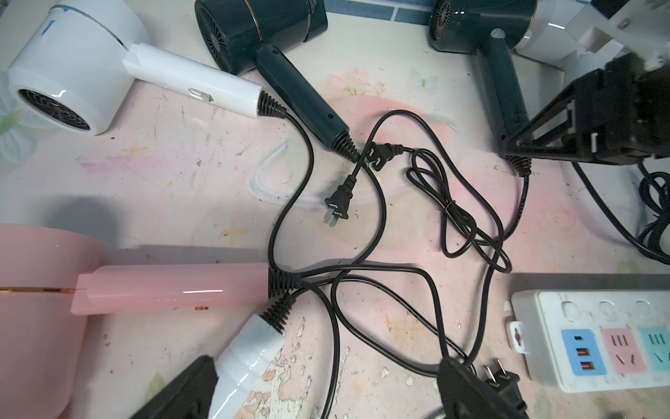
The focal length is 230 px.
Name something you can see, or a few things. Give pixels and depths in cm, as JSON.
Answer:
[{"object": "white dryer handle", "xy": [250, 348], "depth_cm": 17.3}]

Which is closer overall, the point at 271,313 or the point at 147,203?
the point at 271,313

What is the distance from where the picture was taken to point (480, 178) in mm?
285

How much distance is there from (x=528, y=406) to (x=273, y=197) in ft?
0.981

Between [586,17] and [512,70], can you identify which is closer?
[586,17]

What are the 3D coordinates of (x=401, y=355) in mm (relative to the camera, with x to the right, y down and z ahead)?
(67, 111, 211)

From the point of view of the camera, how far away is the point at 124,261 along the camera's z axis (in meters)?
0.205

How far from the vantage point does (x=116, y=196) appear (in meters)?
0.220

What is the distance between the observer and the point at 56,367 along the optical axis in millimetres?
147

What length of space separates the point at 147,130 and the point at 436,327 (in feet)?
1.136

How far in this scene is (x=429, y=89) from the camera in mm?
320

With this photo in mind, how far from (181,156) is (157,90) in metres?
0.088

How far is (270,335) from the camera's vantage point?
178 millimetres

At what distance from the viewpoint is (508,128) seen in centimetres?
27.7

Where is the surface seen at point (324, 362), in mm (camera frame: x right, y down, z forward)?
(-3, 112, 201)

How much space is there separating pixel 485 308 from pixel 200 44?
0.427 meters

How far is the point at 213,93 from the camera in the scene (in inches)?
9.58

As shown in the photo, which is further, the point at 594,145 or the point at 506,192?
the point at 506,192
